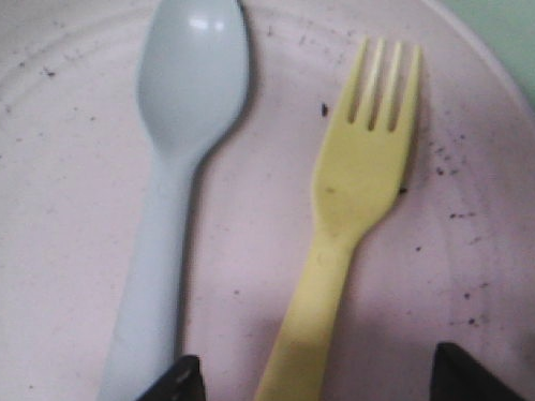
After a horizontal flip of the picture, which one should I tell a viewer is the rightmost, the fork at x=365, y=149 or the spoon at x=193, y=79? the spoon
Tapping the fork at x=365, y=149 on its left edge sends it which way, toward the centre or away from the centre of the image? away from the centre
